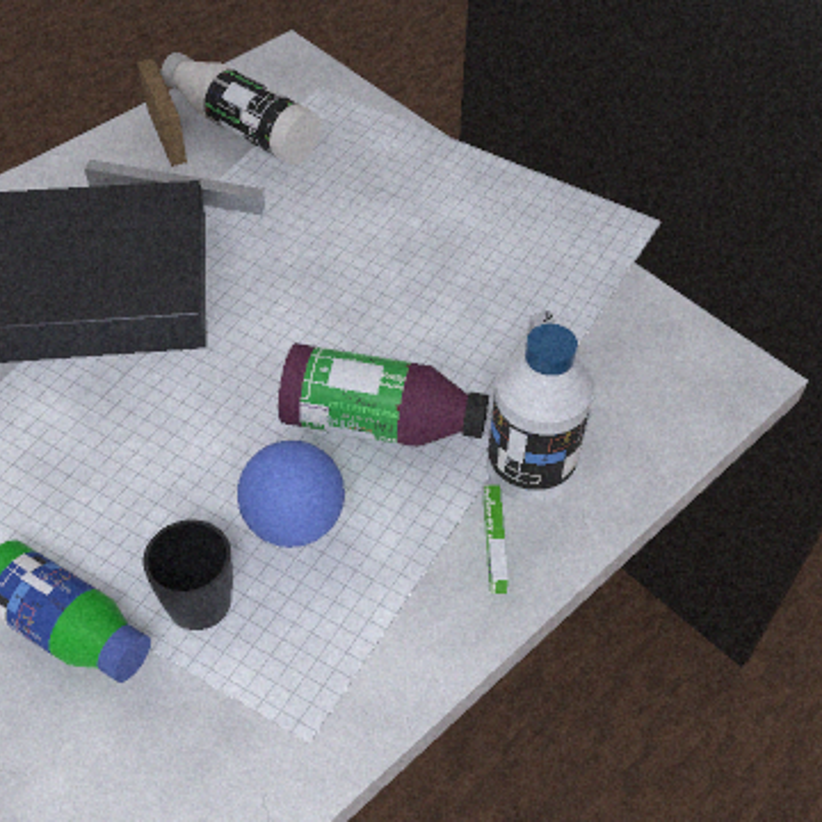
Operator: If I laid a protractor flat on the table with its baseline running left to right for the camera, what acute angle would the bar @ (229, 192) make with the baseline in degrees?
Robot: 13
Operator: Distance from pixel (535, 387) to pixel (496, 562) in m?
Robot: 0.114
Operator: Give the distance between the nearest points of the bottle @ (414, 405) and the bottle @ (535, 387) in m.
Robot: 0.005
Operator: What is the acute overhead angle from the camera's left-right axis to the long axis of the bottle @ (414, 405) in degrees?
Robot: 12
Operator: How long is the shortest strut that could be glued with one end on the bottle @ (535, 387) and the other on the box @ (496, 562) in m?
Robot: 0.005
